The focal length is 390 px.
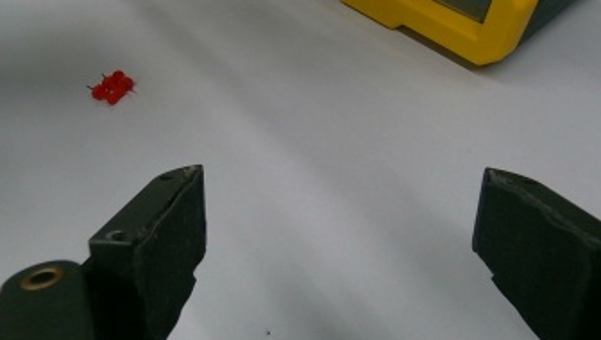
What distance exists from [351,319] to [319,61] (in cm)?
15.9

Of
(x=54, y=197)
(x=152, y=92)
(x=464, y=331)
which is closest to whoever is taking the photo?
(x=464, y=331)

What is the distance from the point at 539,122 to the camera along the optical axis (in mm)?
211

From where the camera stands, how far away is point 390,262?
16.7 cm

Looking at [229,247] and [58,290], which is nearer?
[58,290]

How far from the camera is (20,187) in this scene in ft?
0.661

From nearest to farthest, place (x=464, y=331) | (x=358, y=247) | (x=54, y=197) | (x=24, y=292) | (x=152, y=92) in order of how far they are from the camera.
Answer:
(x=24, y=292) → (x=464, y=331) → (x=358, y=247) → (x=54, y=197) → (x=152, y=92)

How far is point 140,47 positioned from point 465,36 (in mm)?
213

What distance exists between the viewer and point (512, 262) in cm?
8.8

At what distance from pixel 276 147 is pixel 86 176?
100mm

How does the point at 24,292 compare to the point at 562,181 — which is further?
the point at 562,181

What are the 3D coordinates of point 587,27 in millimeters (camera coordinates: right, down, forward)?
(197, -98, 261)

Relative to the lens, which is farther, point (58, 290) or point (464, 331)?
point (464, 331)

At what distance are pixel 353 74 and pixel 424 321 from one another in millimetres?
147

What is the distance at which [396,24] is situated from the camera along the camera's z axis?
258mm

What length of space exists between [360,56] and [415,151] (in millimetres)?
82

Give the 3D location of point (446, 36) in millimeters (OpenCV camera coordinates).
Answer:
(89, -82, 235)

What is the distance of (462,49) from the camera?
231mm

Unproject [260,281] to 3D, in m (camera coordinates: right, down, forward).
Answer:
(-0.017, 0.047, 0.164)

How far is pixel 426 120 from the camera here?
214 millimetres

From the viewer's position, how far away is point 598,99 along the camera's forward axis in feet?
0.726

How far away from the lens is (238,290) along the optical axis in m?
0.163

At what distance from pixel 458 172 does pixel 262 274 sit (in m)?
0.108
